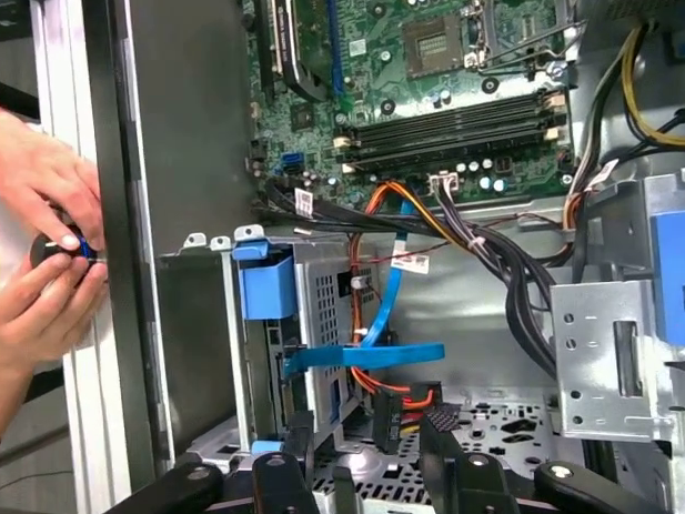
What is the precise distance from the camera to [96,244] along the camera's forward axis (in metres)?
0.435

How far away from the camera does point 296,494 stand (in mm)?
95

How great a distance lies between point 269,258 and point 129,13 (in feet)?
0.497

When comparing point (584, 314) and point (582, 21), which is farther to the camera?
point (582, 21)

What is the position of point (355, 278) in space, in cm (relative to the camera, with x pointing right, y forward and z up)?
(0.9, 28.8, -1.4)

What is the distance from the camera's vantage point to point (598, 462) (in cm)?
18.4

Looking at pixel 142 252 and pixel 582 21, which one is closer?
pixel 142 252

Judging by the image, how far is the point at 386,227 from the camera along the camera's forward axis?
285mm

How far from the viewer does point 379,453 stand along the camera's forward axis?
254 mm

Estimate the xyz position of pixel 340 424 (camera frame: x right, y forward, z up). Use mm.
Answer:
(-1, 263, -100)

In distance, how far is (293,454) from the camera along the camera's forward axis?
12.1 cm

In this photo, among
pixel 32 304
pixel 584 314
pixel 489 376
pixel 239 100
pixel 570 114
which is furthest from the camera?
pixel 32 304

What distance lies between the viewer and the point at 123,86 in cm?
23.4

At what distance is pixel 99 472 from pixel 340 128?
464 mm

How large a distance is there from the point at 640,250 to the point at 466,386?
0.202 meters

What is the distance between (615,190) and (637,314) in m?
0.049

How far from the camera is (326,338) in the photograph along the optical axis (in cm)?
25.1

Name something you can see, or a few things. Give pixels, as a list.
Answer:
- flat blue data cable (364, 356)
